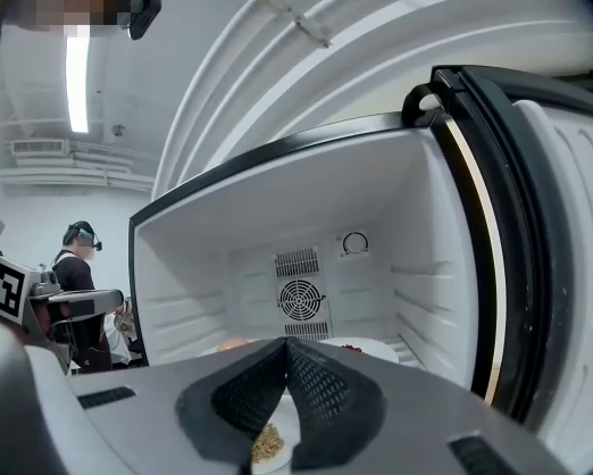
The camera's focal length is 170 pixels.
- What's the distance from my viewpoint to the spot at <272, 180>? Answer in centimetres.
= 16.2
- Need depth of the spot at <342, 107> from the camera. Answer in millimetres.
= 693
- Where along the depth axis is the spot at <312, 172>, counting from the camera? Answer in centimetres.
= 15.7
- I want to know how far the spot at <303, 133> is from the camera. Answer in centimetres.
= 14.2
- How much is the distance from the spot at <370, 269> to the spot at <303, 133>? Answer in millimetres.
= 253
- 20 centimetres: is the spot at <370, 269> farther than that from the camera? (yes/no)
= Yes.
